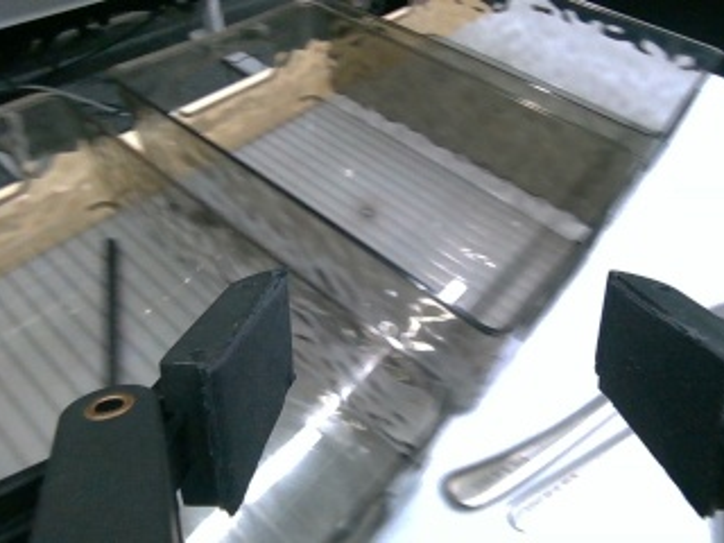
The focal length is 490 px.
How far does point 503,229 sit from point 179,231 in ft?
0.639

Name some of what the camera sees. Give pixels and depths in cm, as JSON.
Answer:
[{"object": "thin dark rod", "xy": [114, 311], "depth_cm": 26.9}]

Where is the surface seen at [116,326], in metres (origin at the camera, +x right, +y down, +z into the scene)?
(-0.126, 0.029, 0.263)

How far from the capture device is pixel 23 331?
0.855ft

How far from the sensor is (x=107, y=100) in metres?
0.286

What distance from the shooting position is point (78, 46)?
166.9 centimetres

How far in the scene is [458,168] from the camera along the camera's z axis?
0.349m

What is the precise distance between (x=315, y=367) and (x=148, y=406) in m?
0.182

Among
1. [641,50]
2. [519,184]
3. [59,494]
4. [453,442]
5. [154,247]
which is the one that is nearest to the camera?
[59,494]

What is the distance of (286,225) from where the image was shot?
239 millimetres

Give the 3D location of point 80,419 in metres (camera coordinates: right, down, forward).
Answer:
(-0.035, 0.018, 0.064)

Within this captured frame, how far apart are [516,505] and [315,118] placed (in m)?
0.301

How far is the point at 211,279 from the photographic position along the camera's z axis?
0.272 meters

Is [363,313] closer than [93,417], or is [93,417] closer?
[93,417]

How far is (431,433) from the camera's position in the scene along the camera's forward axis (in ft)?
0.761

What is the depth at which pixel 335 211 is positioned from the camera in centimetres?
32.4

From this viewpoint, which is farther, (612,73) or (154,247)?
(612,73)

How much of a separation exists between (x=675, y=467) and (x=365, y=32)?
1.100 ft
